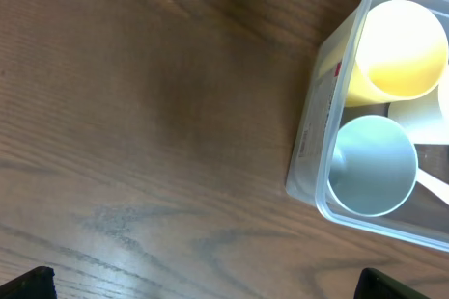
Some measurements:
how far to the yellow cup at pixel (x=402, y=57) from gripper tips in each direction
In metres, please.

0.169 m to the right, 0.046 m up, 0.207 m forward

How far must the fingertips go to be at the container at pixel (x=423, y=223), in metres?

about 0.338 m

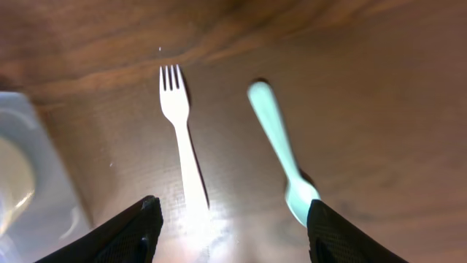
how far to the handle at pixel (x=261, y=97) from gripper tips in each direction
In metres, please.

0.028 m to the right, 0.007 m up, 0.145 m forward

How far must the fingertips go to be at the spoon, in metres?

about 0.167 m

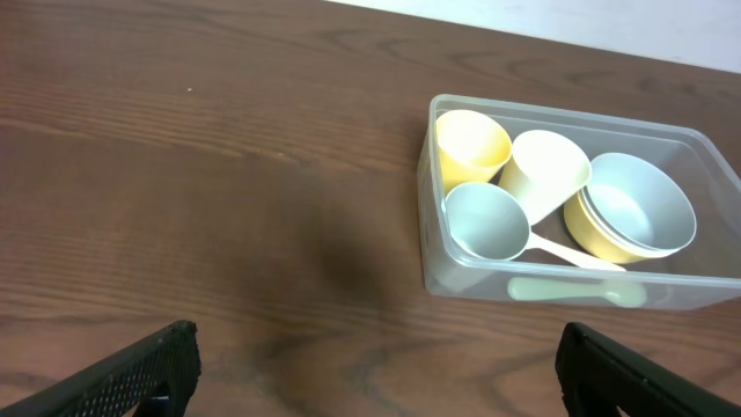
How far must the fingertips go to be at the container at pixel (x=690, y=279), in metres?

about 0.326 m

